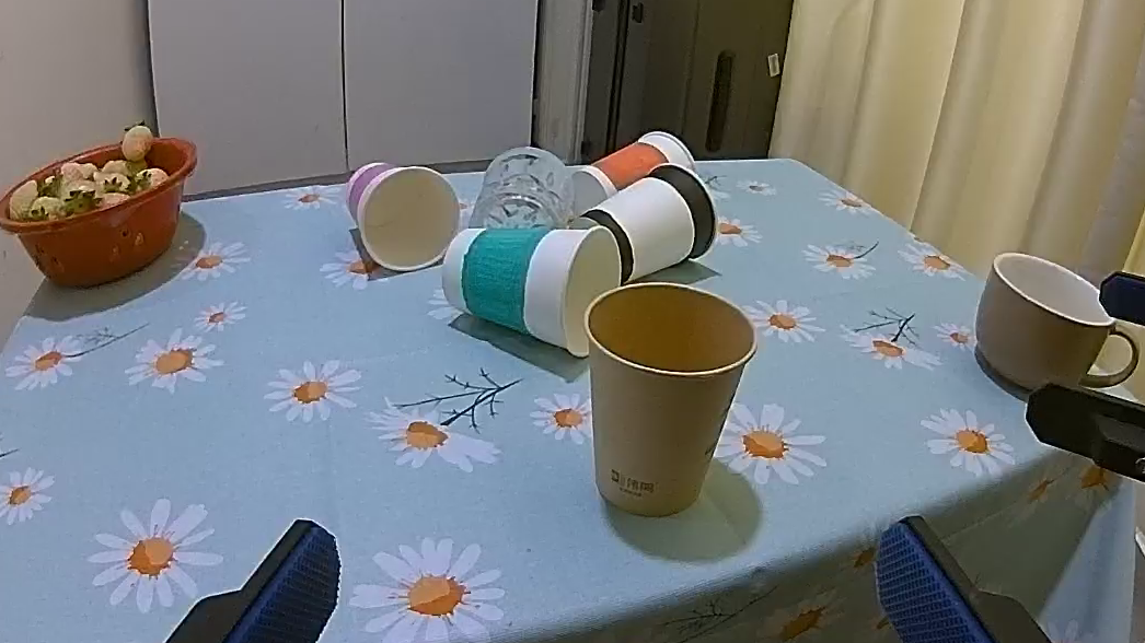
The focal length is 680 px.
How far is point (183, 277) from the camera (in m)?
0.44
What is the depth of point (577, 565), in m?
0.27
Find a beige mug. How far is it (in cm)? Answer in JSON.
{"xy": [1043, 325], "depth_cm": 37.0}
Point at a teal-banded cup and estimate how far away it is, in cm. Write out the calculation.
Location: (532, 281)
Opposite edges: (509, 327), (547, 230)
Size in pixels = sqrt((547 - 509)^2 + (327 - 230)^2) = 104 px
True size: about 6.0 cm
Depth = focal length * true size / size in pixels = 680 * 6.0 / 104 = 39.2 cm
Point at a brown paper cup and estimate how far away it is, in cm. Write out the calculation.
Location: (672, 350)
Opposite edges: (667, 285), (682, 510)
Size in pixels = sqrt((682 - 667)^2 + (510 - 285)^2) = 225 px
True size: about 10.0 cm
Depth = focal length * true size / size in pixels = 680 * 10.0 / 225 = 30.2 cm
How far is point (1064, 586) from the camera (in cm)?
43.5
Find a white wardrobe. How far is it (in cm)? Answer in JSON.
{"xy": [295, 34], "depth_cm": 140.6}
